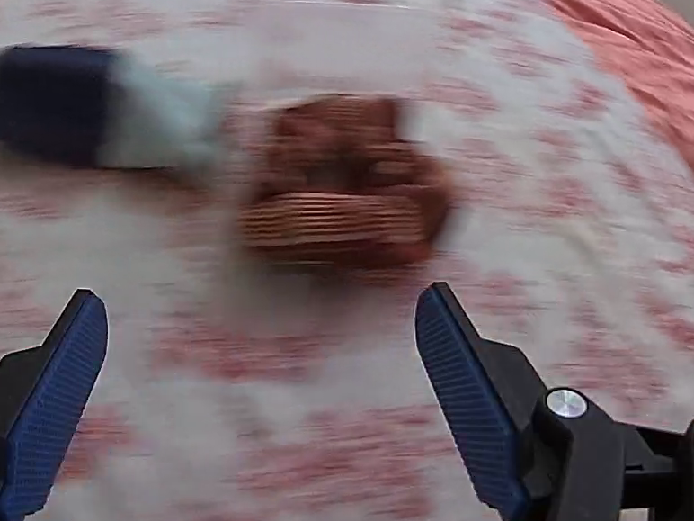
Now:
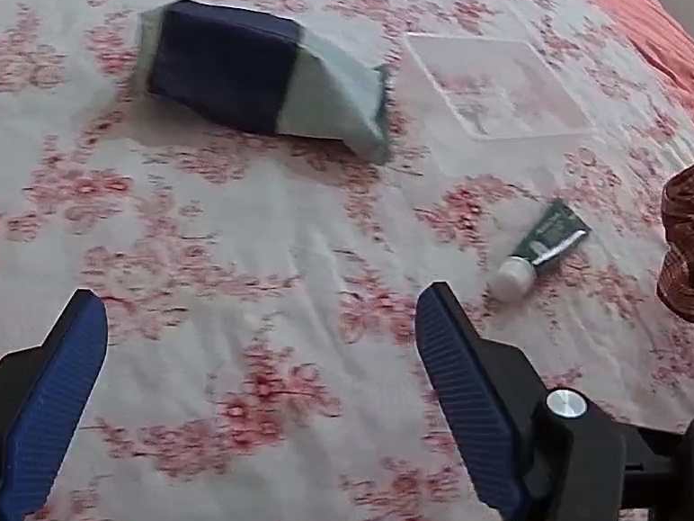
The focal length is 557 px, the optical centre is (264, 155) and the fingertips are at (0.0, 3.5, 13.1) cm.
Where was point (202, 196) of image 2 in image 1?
[30, 237]
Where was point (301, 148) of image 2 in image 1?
[126, 179]
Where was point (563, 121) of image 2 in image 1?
[454, 111]
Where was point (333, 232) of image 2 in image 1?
[150, 265]
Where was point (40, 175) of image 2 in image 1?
out of view
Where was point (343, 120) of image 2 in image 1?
[163, 147]
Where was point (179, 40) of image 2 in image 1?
[13, 85]
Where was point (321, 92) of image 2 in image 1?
[139, 121]
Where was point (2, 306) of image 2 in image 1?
out of view
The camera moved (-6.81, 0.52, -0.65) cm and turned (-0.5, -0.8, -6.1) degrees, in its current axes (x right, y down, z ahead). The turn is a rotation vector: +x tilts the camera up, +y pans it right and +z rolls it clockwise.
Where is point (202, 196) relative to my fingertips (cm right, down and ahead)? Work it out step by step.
Same point in image 1: (30, 237)
Lens distortion: too large to triangulate
Depth by eye: about 20.9 cm
Right of the camera = (x - centre x) * depth / focal length = (202 - 264) * 20.9 / 557 = -2.3 cm
Down from the camera = (y - centre y) * depth / focal length = (196 - 155) * 20.9 / 557 = 1.5 cm
From the fingertips = (right, down, depth) - fingertips = (-2.3, 1.5, 20.9) - (0.0, 3.5, 13.1) = (-2.3, -2.0, 7.8) cm
If I closed now, would that point be between the fingertips? no
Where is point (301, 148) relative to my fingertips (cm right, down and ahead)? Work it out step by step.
Same point in image 1: (126, 179)
Lens distortion: small
Corrected for the turn = (126, 179) rotated by (0.5, 0.8, 6.1) degrees = (133, 160)
Disparity in x = 133 - 301 = -168 px
Pixels from centre = 133 - 264 = -131 px
Depth = (focal length * move right - pixels from centre * move ahead) / disparity = (557 * (-6.81) - (-131) * (-0.65)) / (-168) = (-3793.17 - 85.15) / (-168) = -3878.32 / (-168) = 23.1 cm
Right of the camera = (x - centre x) * depth / focal length = (301 - 264) * 23.1 / 557 = 1.5 cm
Down from the camera = (y - centre y) * depth / focal length = (148 - 155) * 23.1 / 557 = -0.3 cm
From the fingertips = (right, down, depth) - fingertips = (1.5, -0.3, 23.1) - (0.0, 3.5, 13.1) = (1.5, -3.8, 10.0) cm
If I closed now, would that point be between the fingertips? no
